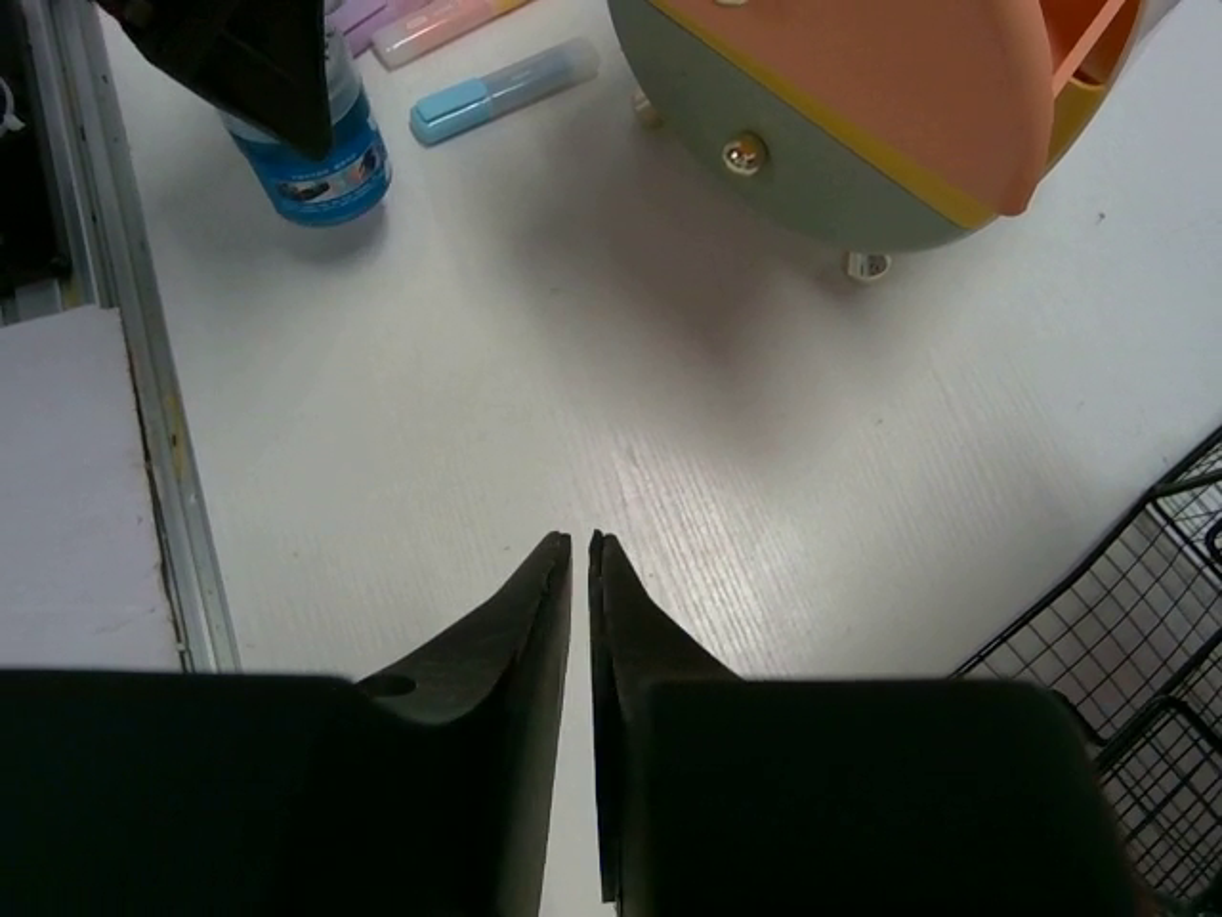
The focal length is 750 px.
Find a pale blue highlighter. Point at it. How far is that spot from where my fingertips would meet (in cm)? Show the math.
Where the fingertips would meet: pixel (579, 553), depth ≈ 14.9 cm
Pale blue highlighter: pixel (472, 104), depth ≈ 42.8 cm
Forward = object depth − fingertip depth = 42.8 − 14.9 = 27.9 cm
Right of the fingertips ≈ -7.4 cm
Down from the fingertips ≈ -22.7 cm
Straight-line distance = √(forward² + right² + down²) = √(27.9² + (-7.4)² + (-22.7)²) = 36.7 cm
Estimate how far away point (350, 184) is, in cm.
35.9
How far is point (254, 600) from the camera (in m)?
0.356
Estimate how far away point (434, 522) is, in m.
0.371
